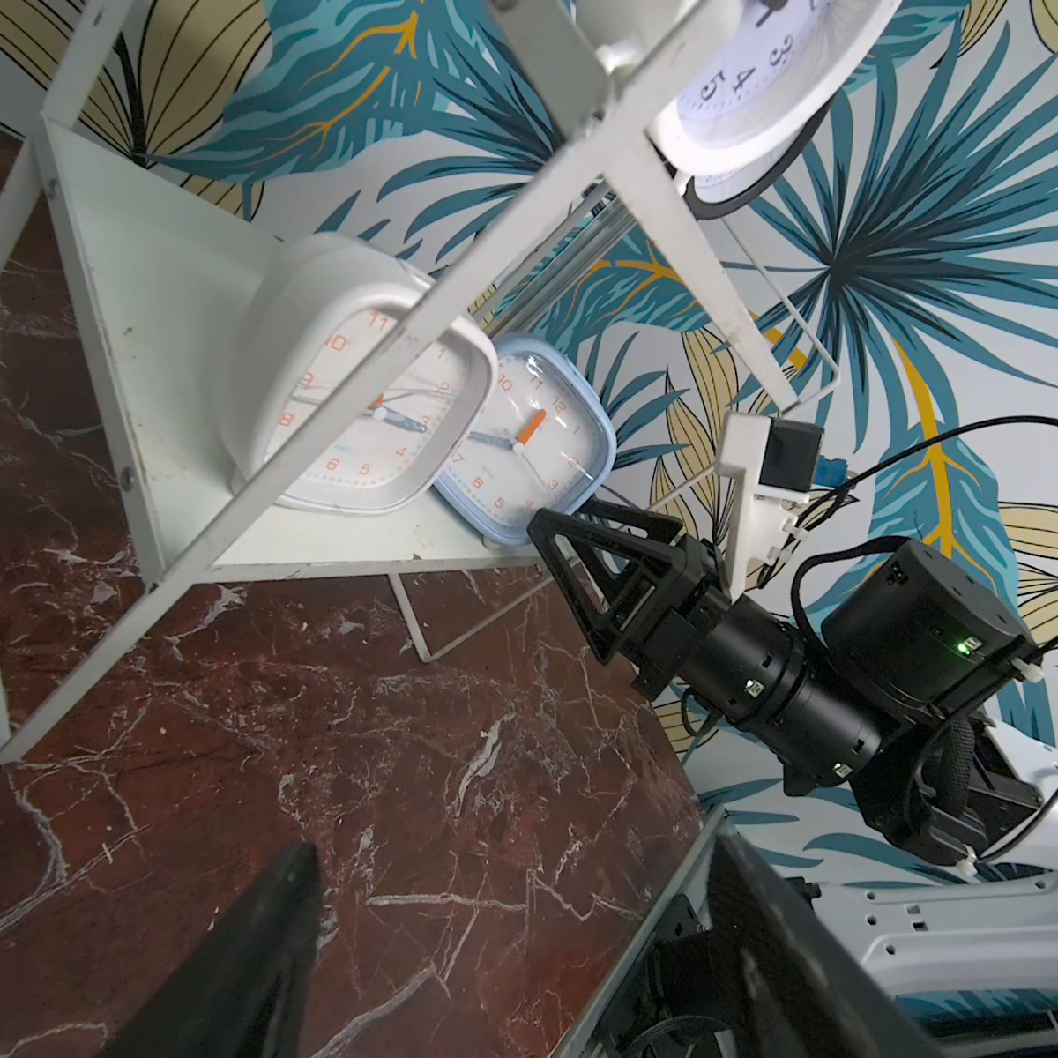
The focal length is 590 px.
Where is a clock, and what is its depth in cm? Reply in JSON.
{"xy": [535, 453], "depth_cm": 33.1}
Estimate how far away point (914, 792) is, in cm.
29.7
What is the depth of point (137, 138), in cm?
51.9
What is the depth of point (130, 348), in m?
0.217
